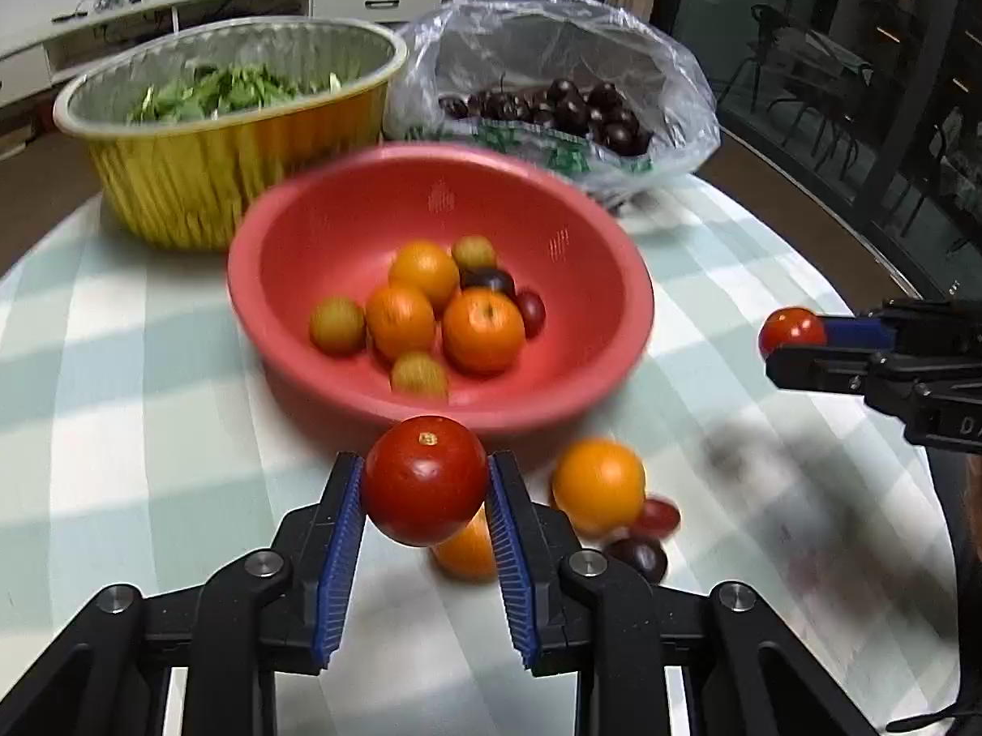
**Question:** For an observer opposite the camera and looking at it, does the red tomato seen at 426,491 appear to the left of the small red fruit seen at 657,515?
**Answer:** No

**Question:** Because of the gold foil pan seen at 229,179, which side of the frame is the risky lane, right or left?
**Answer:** Left

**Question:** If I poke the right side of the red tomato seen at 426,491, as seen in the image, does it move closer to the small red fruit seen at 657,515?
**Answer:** No

